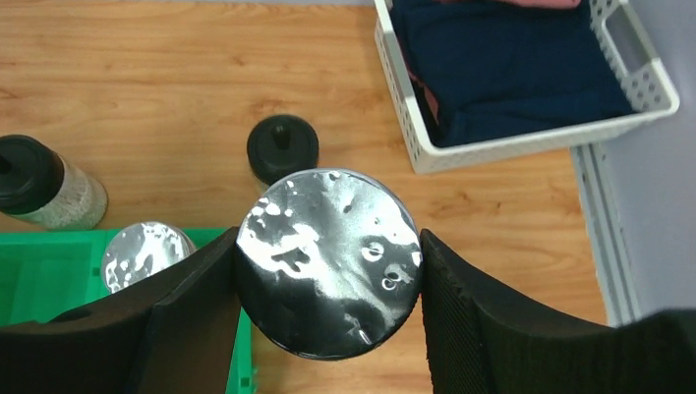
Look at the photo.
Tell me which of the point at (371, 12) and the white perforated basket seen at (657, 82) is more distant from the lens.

the point at (371, 12)

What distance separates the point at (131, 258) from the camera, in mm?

278 millimetres

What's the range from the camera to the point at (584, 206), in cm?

50.3 centimetres

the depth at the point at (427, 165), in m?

0.448 metres

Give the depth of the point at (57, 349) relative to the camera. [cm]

5.4 centimetres

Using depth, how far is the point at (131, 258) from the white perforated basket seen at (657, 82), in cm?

54.0 centimetres

